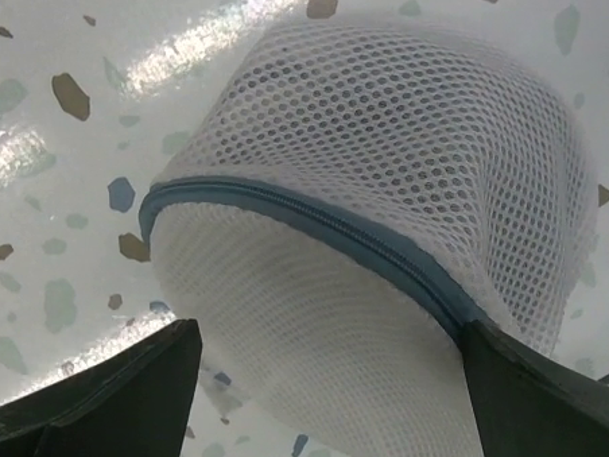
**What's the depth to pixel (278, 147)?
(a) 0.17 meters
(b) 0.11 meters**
a

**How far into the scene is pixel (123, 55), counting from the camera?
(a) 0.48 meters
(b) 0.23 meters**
b

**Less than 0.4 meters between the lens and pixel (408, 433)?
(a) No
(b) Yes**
b

